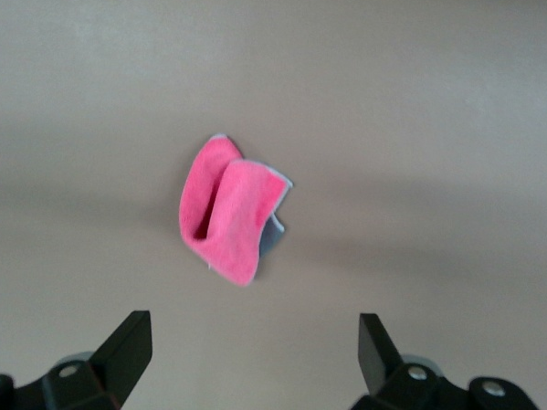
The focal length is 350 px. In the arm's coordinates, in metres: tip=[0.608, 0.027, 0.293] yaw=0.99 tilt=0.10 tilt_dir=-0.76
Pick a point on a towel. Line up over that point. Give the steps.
Towel: pixel (234, 194)
Where the gripper would land: (274, 190)
Error right in the picture ≈ -0.046 m
Error up in the picture ≈ 0.003 m
Picture right, in the arm's axes = (cos(yaw), sin(yaw)) = (cos(0.99), sin(0.99)) = (0.549, 0.836)
Picture up, in the arm's axes = (-sin(yaw), cos(yaw)) = (-0.836, 0.549)
Move = error right × picture right + error up × picture up = -0.046 × (0.549, 0.836) + 0.003 × (-0.836, 0.549) = (-0.028, -0.037) m
Target = tip + move = (0.608, 0.027) + (-0.028, -0.037) = (0.580, -0.010) m
Distance to move = √((-0.028)² + (-0.037)²) = 0.046 m
Lined up already (within 0.02 m)? 0.046 ≥ 0.02, so no
